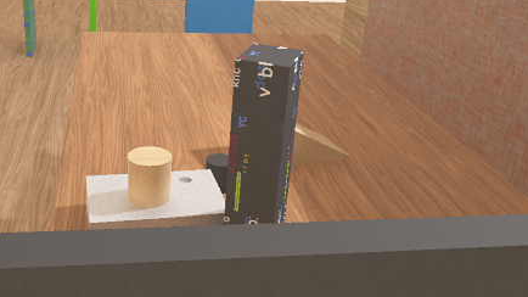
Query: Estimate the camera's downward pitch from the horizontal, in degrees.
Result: 24°.
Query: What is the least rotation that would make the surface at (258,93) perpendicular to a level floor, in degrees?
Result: 0°.
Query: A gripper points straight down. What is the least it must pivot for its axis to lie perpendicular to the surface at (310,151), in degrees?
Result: 90°.
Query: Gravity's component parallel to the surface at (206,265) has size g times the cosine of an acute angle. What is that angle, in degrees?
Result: 2°.
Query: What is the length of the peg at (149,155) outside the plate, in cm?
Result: 5.1 cm.
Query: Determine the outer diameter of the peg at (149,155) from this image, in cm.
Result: 4.8 cm.
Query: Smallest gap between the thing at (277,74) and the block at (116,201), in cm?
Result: 0.5 cm.
